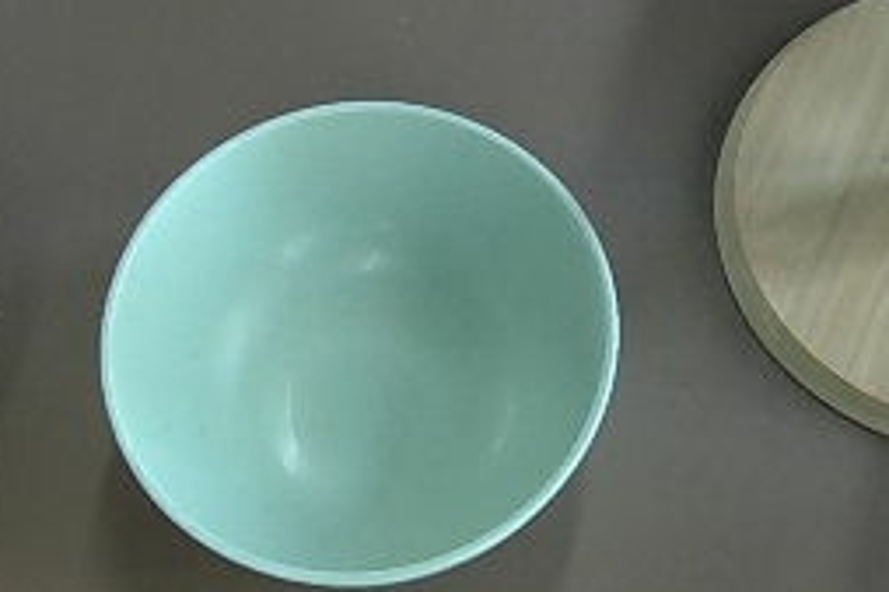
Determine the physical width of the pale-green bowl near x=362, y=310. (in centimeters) Looks like 13.3 centimeters.
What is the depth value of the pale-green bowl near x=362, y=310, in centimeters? The camera is 46.8 centimeters from the pale-green bowl near x=362, y=310.
